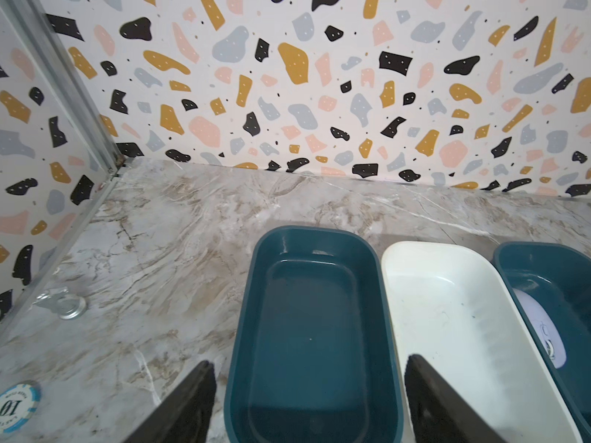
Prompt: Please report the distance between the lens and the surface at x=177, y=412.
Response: 6.9 cm

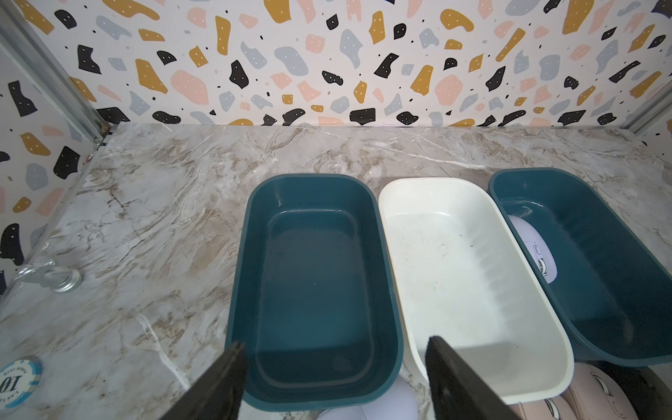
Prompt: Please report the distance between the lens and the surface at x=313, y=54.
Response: 40.4 cm

